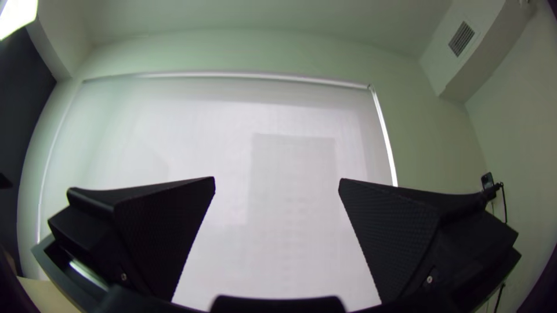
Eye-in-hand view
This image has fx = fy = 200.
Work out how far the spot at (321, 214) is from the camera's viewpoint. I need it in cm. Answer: 63.9
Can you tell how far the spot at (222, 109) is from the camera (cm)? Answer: 82.6
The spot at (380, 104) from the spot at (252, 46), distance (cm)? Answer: 76.4
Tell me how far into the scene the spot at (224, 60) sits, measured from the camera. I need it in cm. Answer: 97.9
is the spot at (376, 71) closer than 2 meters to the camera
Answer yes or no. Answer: Yes.
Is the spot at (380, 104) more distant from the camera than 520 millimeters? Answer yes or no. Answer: Yes.
